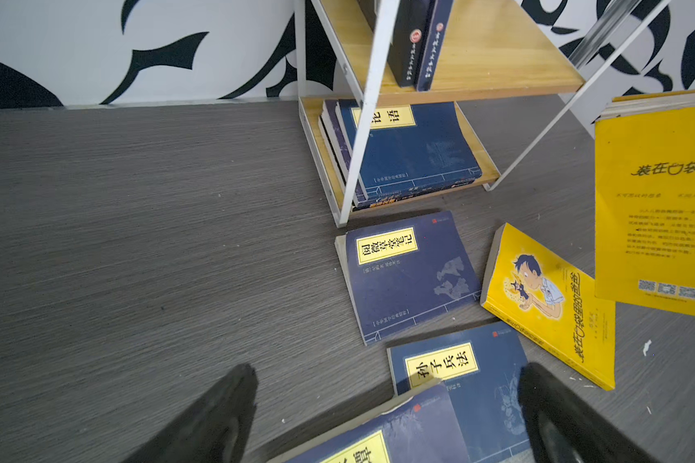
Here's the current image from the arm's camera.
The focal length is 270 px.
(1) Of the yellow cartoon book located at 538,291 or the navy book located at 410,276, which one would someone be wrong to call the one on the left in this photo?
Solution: The yellow cartoon book.
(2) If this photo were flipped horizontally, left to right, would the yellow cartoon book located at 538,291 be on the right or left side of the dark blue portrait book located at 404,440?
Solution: Left.
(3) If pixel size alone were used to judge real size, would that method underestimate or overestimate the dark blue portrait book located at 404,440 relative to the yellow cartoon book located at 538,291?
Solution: Overestimate.
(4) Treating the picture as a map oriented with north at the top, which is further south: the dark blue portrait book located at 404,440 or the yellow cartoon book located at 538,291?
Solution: The dark blue portrait book.
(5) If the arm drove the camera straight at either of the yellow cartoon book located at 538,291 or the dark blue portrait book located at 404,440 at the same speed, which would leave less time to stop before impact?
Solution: The dark blue portrait book.
